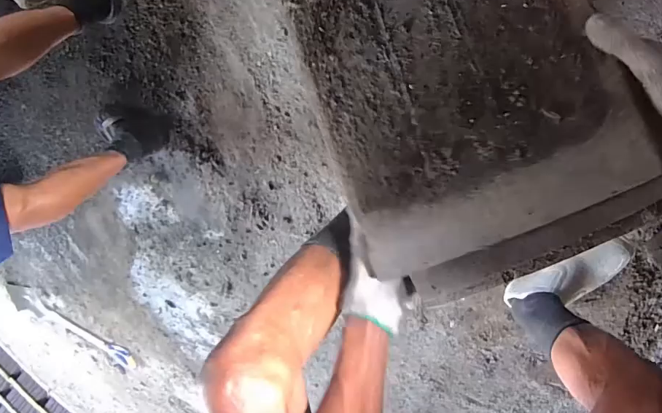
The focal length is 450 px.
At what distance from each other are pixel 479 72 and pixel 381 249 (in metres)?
0.206

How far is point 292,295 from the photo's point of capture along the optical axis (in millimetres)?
475

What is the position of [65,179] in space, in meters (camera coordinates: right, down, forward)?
(-0.565, -0.037, 0.823)

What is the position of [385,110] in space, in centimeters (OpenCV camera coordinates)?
(5.2, -9.3, 42.9)

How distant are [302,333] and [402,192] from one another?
7.12 inches

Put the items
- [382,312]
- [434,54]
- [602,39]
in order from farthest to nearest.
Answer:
[382,312], [434,54], [602,39]

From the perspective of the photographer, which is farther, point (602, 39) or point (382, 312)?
point (382, 312)

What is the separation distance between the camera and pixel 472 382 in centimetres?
98.8

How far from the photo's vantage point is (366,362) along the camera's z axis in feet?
1.454

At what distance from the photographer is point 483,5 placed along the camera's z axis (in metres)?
0.349

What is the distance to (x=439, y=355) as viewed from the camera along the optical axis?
97.9 centimetres

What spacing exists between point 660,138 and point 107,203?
1388 mm

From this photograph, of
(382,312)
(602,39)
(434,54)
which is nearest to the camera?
(602,39)

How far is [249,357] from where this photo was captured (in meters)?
0.394

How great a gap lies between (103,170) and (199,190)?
274 mm

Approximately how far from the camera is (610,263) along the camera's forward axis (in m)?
0.611

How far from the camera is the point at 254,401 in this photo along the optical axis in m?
0.373

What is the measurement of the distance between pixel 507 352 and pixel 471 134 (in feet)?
2.261

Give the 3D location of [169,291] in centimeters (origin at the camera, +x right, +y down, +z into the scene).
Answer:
(-53.7, 28.4, 139.4)

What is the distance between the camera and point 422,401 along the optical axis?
43.27 inches

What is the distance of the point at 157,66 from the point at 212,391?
2.730 feet

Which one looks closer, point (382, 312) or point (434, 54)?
point (434, 54)
